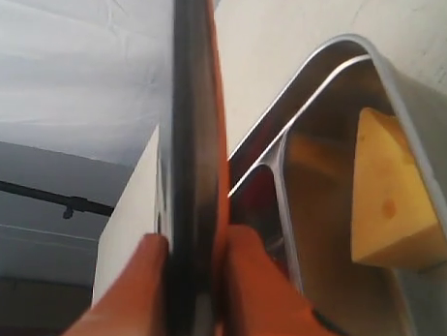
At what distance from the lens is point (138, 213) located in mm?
708

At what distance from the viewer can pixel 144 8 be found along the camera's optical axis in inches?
26.27

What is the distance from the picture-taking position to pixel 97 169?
935 millimetres

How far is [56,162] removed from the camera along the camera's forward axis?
91.2cm

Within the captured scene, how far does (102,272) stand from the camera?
842 millimetres

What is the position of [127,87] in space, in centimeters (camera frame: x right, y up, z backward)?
(-16.0, 13.3, -77.8)

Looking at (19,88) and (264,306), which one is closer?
(264,306)

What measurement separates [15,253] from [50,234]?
0.18m

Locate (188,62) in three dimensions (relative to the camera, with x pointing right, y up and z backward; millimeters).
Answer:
(-7, 21, -94)

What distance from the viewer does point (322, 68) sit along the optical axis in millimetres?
230

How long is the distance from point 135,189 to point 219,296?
0.69 meters

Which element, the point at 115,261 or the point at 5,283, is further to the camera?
the point at 5,283

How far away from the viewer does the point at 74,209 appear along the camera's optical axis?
967 mm

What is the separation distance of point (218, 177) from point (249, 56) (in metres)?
0.38

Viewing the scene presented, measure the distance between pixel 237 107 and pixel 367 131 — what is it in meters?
0.24

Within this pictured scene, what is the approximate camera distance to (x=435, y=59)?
0.24m

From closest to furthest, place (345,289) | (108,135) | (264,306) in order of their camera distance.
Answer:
(264,306)
(345,289)
(108,135)

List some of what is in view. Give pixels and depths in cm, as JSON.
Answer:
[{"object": "yellow cheese", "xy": [389, 193], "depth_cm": 20.1}]
